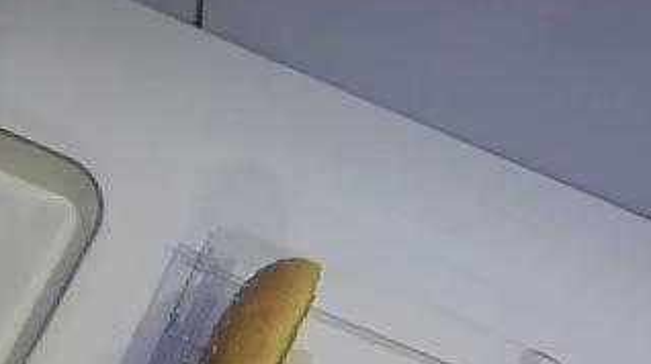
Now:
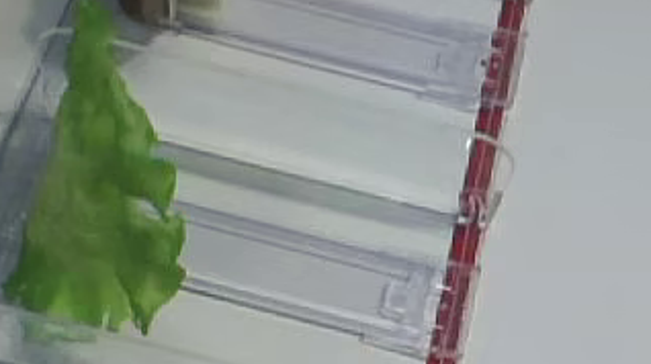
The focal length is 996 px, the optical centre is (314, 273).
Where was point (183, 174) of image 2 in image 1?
out of view
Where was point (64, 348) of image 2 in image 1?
out of view
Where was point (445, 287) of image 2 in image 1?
out of view
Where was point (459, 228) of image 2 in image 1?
out of view
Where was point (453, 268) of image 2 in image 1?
out of view
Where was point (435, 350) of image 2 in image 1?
out of view
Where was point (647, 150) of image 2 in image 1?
out of view
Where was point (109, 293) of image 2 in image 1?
out of view
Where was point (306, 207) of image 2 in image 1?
out of view
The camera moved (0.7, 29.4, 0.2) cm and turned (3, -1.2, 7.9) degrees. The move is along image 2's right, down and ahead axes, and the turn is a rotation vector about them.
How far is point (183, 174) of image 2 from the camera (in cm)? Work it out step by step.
Match in image 1: out of view, so can't triangulate
Estimated depth ≈ 39.0 cm
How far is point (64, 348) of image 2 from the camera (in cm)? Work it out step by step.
Match in image 1: out of view, so can't triangulate
Estimated depth ≈ 35.3 cm
